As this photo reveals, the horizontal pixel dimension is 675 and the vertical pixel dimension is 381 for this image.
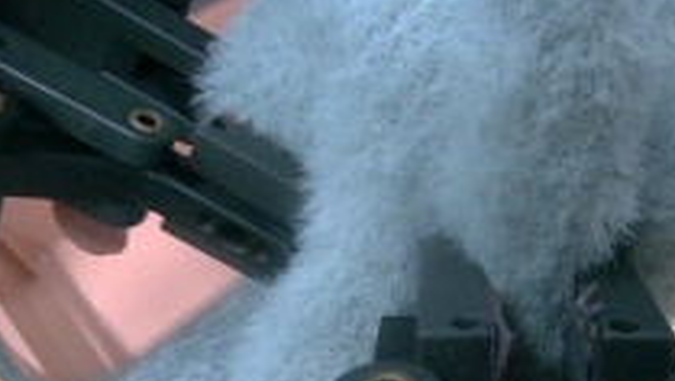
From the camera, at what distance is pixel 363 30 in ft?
0.37

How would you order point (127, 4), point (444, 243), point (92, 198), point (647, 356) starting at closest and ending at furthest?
point (647, 356), point (444, 243), point (92, 198), point (127, 4)

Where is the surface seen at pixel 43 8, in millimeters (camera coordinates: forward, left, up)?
(146, 55, 34)

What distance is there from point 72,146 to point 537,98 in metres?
0.07

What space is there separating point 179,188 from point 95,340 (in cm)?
25.8

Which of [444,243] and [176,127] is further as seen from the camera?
[176,127]

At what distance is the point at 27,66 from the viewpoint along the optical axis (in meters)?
0.12

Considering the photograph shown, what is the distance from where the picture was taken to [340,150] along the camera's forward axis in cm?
11.7

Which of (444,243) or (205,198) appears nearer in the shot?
(444,243)

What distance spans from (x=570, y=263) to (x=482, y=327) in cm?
1.9

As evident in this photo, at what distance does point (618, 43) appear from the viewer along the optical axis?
3.09 inches

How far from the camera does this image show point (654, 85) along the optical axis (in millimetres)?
85

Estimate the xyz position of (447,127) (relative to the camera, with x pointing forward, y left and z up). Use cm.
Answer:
(9.1, -1.4, 0.8)

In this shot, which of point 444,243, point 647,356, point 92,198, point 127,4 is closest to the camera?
point 647,356

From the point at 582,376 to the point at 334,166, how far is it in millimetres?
55

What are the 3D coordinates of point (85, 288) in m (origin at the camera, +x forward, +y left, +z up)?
(0.381, 0.127, -0.052)

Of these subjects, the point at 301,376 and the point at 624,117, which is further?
the point at 301,376

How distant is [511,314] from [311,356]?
3.3 centimetres

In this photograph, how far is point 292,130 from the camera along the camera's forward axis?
0.416 feet

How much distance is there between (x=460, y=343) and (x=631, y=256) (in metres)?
0.04

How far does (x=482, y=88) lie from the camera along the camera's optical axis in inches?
3.39

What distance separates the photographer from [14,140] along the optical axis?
0.11m

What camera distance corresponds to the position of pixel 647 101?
0.09 m
